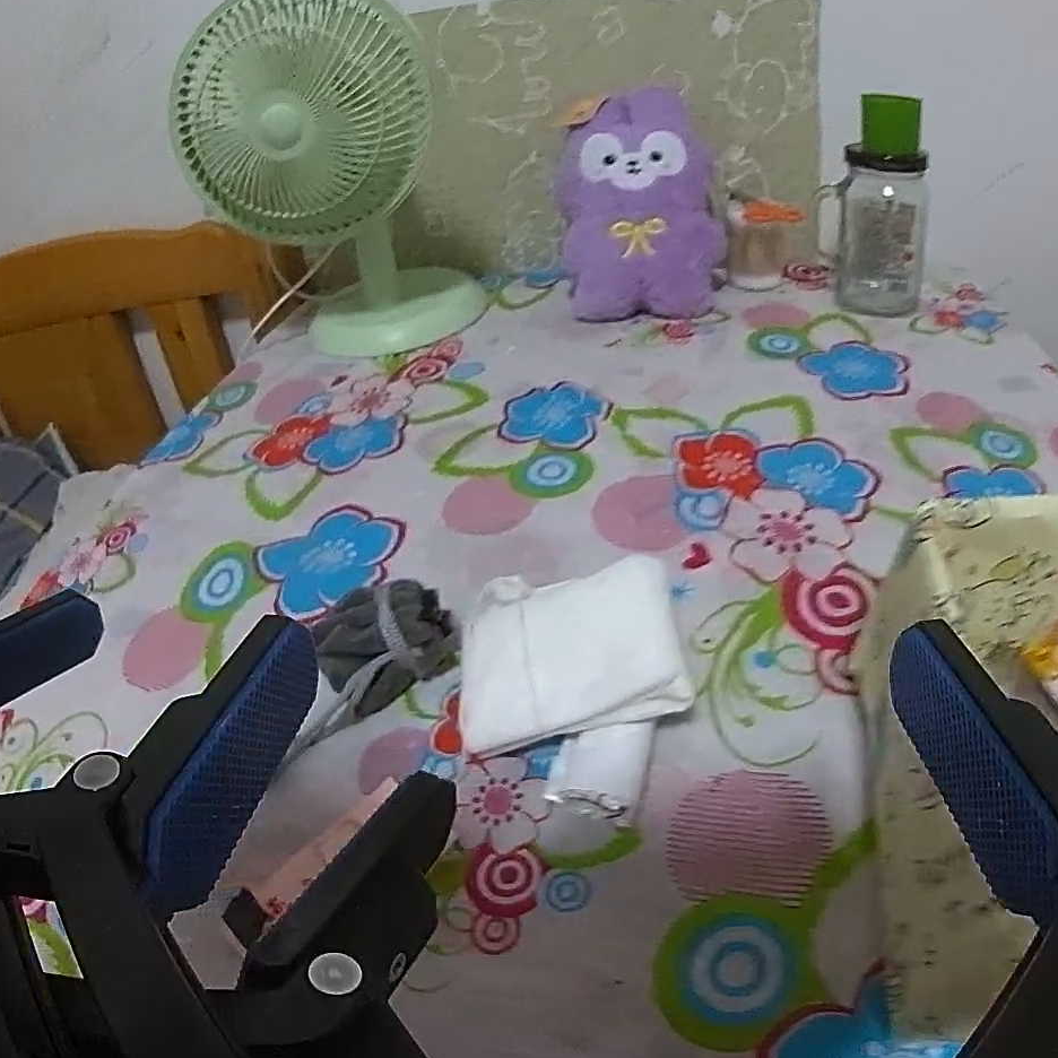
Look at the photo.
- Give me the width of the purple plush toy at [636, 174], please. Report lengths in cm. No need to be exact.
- 13 cm or so.
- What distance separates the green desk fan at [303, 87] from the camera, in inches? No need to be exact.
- I'd say 16 in.
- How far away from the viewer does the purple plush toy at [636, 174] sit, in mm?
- It's roughly 556 mm from the lens.
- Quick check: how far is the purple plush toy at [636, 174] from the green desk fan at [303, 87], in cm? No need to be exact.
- About 28 cm apart.
